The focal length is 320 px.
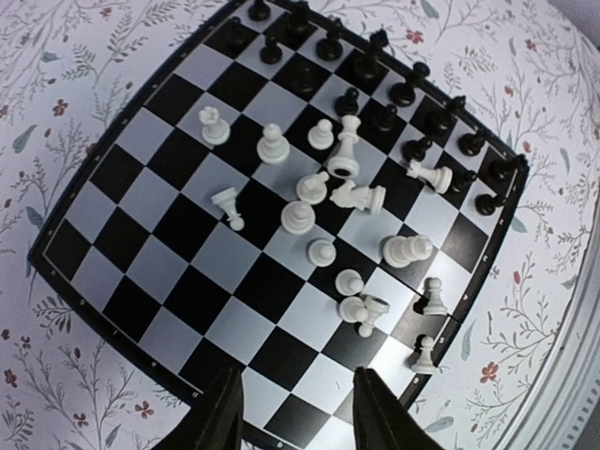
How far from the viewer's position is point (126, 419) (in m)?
0.179

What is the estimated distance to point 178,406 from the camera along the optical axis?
18.4 cm

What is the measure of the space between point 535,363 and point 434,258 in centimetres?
15.4

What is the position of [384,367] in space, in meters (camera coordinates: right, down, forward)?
(0.055, 0.093, 0.182)

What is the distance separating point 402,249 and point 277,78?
138mm

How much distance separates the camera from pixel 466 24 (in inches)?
9.78

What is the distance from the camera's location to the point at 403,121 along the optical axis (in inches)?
8.11

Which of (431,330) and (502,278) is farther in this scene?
(502,278)

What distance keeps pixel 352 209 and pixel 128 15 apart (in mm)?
263

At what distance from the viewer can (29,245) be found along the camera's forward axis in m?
0.190

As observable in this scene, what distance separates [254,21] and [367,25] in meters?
0.098

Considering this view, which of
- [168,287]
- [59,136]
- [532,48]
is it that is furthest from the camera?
[532,48]

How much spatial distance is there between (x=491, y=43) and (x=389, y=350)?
0.989ft

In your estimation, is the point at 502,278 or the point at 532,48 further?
the point at 532,48

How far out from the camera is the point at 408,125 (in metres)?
0.206

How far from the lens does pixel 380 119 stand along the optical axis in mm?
196

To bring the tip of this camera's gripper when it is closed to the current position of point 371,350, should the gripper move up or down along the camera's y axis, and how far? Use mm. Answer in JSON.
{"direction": "down", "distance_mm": 28}

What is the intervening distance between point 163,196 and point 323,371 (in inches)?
5.75

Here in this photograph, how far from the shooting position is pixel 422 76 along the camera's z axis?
0.569 feet

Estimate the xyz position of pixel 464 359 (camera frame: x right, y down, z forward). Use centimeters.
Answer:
(12.5, 10.4, 20.2)

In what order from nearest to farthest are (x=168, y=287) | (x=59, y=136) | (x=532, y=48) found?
1. (x=168, y=287)
2. (x=59, y=136)
3. (x=532, y=48)

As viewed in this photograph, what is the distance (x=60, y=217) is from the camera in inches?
7.09

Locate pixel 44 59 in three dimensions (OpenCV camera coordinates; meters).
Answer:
(-0.242, -0.154, 0.213)

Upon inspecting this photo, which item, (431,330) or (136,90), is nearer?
(431,330)

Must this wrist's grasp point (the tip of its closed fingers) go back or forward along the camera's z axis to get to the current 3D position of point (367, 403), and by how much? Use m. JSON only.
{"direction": "back", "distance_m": 0.020}

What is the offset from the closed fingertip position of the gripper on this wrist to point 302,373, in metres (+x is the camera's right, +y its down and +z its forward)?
(0.003, 0.041, 0.085)

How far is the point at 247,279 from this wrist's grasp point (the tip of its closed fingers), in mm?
96
